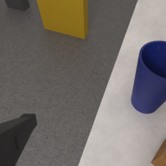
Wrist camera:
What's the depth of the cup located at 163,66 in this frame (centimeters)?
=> I'd estimate 23 cm.
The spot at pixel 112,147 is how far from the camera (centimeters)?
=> Roughly 23 cm from the viewpoint.
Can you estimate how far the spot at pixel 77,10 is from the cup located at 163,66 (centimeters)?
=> The distance is about 148 cm.
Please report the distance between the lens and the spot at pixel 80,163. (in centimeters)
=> Its depth is about 22 cm.
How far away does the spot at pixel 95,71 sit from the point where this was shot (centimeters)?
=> Estimated at 151 cm.
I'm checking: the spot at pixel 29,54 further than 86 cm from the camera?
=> Yes
